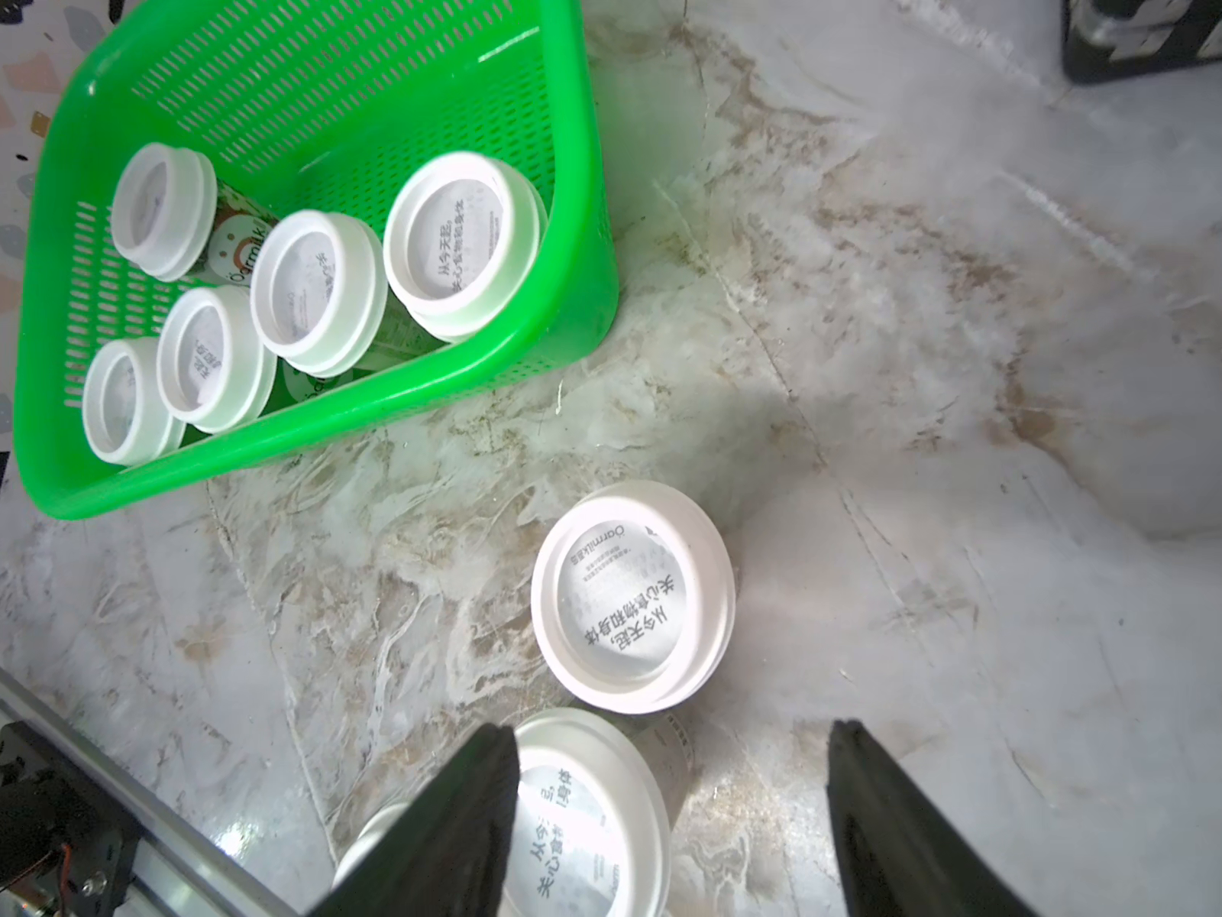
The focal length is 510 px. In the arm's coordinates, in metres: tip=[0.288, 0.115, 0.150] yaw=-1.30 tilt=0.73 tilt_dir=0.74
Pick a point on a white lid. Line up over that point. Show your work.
White lid: at (217, 364)
Spot straight below the gripper: (794, 637)
Gap right in the picture ≈ -0.277 m
Gap up in the picture ≈ 0.119 m
Picture right, in the arm's axes = (cos(yaw), sin(yaw)) = (cos(-1.30), sin(-1.30)) = (0.267, -0.964)
Picture up, in the arm's axes = (-sin(yaw), cos(yaw)) = (0.964, 0.267)
Move = gap right × picture right + gap up × picture up = -0.277 × (0.267, -0.964) + 0.119 × (0.964, 0.267) = (0.041, 0.299) m
New position = tip + move = (0.288, 0.115) + (0.041, 0.299) = (0.329, 0.414) m
Length of the move = √(0.041² + 0.299²) = 0.302 m
Lined up already (within 0.02 m)? 0.302 ≥ 0.02, so no
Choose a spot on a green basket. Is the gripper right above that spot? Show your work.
Green basket: at (318, 93)
Spot straight below the gripper: (794, 637)
Gap right in the picture ≈ -0.283 m
Gap up in the picture ≈ 0.301 m
Picture right, in the arm's axes = (cos(yaw), sin(yaw)) = (cos(-1.30), sin(-1.30)) = (0.267, -0.964)
Picture up, in the arm's axes = (-sin(yaw), cos(yaw)) = (0.964, 0.267)
Move = gap right × picture right + gap up × picture up = -0.283 × (0.267, -0.964) + 0.301 × (0.964, 0.267) = (0.215, 0.353) m
New position = tip + move = (0.288, 0.115) + (0.215, 0.353) = (0.503, 0.468) m
Length of the move = √(0.215² + 0.353²) = 0.413 m
Lined up (within 0.02 m)? 0.413 ≥ 0.02, so no
